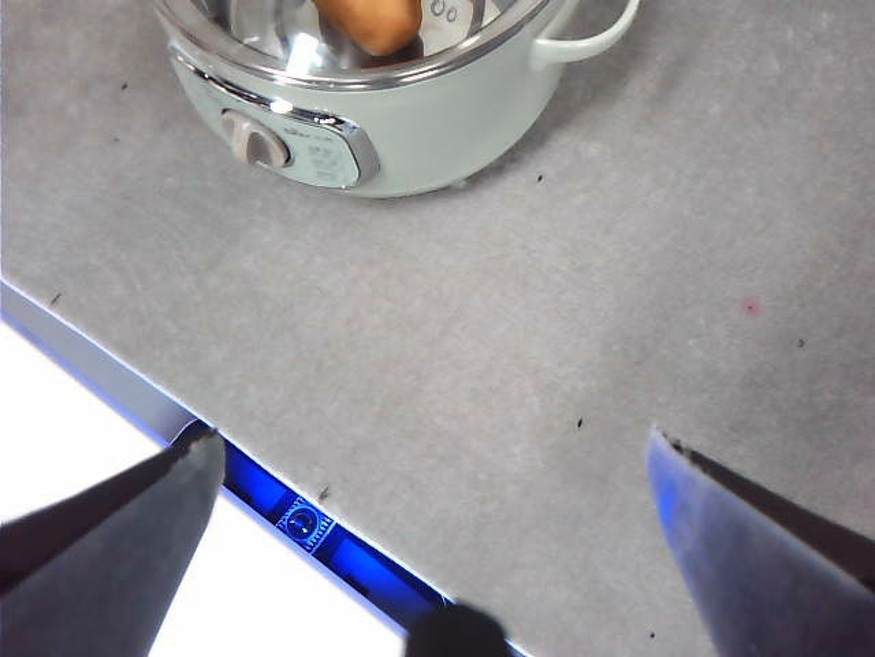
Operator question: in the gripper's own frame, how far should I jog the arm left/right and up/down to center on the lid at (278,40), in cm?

10.8 to the left, 10.0 up

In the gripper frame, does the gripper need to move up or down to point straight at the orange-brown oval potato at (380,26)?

up

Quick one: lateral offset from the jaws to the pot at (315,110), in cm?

6.5 to the left

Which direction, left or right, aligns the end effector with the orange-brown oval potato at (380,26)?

left

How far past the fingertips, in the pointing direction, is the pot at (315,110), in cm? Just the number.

20.6

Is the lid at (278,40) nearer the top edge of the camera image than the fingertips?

yes

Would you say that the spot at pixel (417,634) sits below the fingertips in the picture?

yes

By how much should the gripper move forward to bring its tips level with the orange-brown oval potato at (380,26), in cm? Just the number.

26.8

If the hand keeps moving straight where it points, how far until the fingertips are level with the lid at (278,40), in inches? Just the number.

12.7

